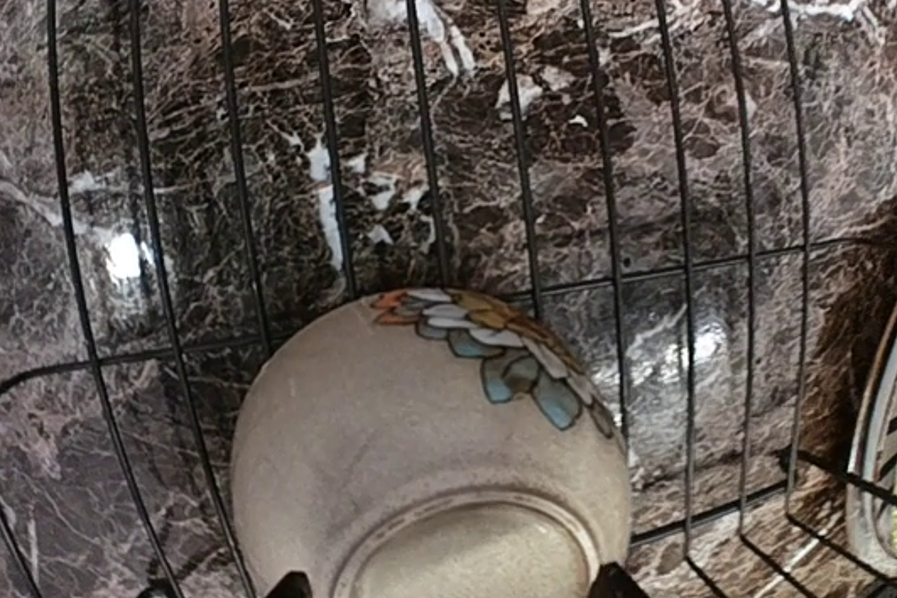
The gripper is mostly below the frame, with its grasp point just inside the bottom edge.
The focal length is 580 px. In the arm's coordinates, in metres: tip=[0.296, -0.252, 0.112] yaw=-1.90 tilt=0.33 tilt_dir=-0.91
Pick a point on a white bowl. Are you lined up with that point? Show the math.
White bowl: at (429, 463)
Spot straight below the gripper: (444, 567)
Gap right in the picture ≈ 0.000 m
Gap up in the picture ≈ 0.019 m
Picture right, in the arm's axes = (cos(yaw), sin(yaw)) = (cos(-1.90), sin(-1.90)) = (-0.323, -0.946)
Picture up, in the arm's axes = (-sin(yaw), cos(yaw)) = (0.946, -0.323)
Move = gap right × picture right + gap up × picture up = 0.000 × (-0.323, -0.946) + 0.019 × (0.946, -0.323) = (0.018, -0.006) m
Target = tip + move = (0.296, -0.252) + (0.018, -0.006) = (0.314, -0.258) m
Length of the move = √(0.018² + (-0.006)²) = 0.019 m
Lined up (within 0.02 m)? 0.019 < 0.02, so yes
